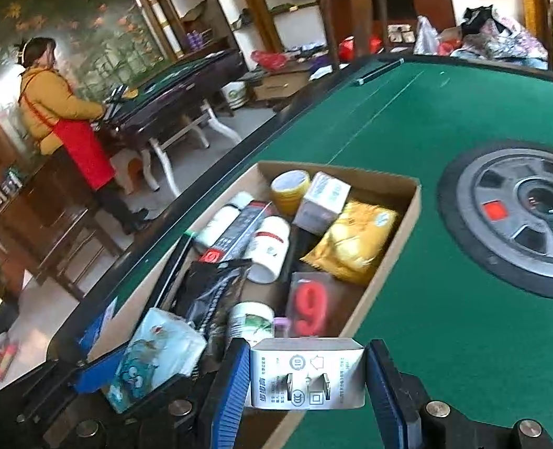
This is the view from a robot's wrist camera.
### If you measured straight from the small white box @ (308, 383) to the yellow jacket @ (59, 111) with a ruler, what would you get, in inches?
70.6in.

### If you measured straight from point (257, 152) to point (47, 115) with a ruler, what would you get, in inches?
59.3in.

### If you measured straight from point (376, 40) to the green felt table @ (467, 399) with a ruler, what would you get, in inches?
94.7in.

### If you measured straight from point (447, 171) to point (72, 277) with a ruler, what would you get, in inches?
84.7in.

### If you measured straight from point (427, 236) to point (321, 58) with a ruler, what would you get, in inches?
93.7in.

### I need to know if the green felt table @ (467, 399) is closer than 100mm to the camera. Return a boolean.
False

